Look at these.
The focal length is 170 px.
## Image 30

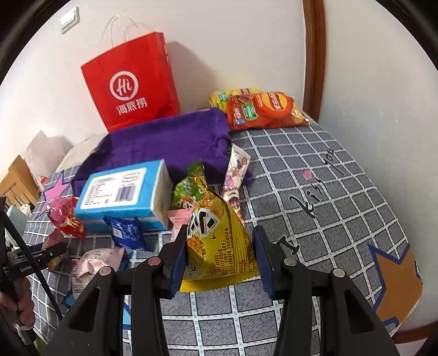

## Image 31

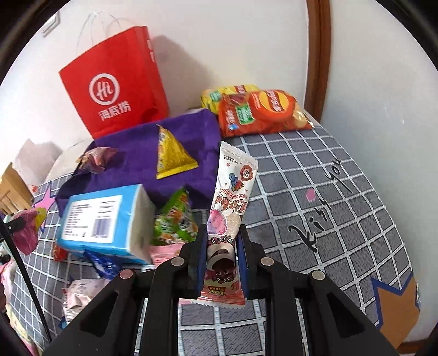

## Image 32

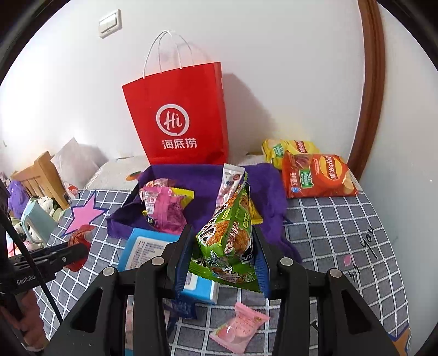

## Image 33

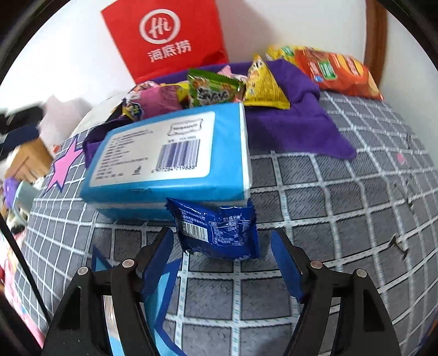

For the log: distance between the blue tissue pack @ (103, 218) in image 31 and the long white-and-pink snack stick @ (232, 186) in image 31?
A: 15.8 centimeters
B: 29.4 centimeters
A
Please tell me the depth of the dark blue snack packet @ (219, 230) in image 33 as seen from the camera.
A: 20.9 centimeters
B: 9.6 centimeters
B
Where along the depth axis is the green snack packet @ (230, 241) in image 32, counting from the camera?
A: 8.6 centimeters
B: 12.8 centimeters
A
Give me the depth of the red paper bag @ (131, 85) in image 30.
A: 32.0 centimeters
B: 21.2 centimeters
A
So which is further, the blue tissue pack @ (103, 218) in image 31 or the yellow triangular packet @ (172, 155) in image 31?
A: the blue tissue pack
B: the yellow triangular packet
B
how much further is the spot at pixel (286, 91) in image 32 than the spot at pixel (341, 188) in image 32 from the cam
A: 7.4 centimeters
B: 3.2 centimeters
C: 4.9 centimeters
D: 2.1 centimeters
A
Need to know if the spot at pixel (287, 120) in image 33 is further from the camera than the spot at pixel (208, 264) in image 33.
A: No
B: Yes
B
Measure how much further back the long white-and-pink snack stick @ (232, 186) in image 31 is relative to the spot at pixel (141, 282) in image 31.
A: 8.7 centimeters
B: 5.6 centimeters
B
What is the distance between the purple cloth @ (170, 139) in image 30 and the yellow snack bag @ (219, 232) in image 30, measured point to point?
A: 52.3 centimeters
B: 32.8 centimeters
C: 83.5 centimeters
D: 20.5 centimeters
B
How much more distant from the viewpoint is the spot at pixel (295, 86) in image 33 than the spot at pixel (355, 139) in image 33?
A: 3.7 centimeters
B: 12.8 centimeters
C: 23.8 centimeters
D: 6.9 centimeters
A
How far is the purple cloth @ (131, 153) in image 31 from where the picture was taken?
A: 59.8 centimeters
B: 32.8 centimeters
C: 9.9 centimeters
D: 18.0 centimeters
B
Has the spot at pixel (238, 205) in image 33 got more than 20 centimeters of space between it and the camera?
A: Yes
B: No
B
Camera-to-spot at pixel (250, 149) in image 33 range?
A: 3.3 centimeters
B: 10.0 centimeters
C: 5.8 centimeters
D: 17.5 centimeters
D
